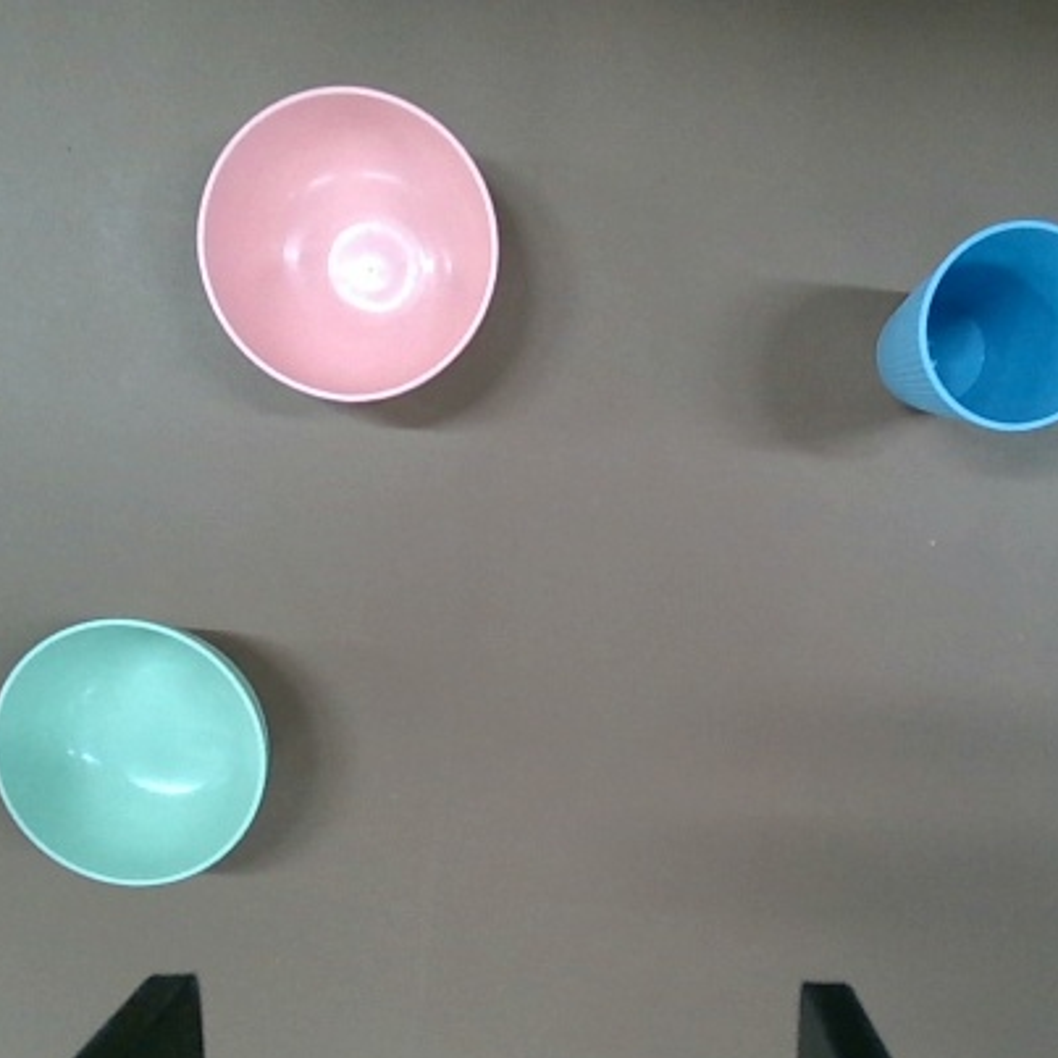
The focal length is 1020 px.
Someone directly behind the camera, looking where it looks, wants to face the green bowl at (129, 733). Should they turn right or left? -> left
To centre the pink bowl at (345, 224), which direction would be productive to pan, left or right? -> left
